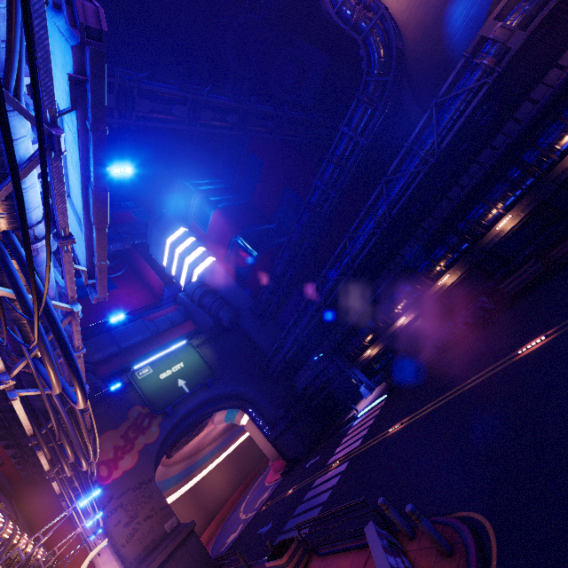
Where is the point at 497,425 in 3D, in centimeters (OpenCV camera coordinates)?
(633, 420, 842)

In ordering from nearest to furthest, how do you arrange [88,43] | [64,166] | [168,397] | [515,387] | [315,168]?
1. [88,43]
2. [64,166]
3. [515,387]
4. [168,397]
5. [315,168]

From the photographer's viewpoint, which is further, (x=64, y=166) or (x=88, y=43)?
(x=64, y=166)

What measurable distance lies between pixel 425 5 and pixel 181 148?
5311 cm

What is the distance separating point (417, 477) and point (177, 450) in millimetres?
34916

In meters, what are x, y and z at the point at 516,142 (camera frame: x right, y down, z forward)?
(11.55, -7.02, 14.08)

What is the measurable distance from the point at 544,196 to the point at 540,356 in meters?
12.0

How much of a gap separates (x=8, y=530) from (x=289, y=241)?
27723 millimetres

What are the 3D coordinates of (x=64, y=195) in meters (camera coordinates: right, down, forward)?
(-4.76, -1.91, 6.16)

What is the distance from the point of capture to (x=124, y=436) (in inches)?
1030

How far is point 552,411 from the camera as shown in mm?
7094

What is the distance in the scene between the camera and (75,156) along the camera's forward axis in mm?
6648

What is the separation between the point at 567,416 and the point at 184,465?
54.9 metres

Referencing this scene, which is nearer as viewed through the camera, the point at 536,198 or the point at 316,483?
the point at 536,198

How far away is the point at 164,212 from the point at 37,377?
44.8 m

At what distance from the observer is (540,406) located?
7.57 meters

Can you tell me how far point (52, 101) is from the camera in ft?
16.4

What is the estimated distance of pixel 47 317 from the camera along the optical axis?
5727 mm

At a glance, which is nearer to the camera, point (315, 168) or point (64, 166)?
point (64, 166)

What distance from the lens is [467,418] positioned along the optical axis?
10.1m

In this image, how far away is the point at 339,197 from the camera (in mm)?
28219

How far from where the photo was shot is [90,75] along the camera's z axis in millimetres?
4977

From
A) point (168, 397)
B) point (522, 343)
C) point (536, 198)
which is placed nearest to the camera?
point (522, 343)
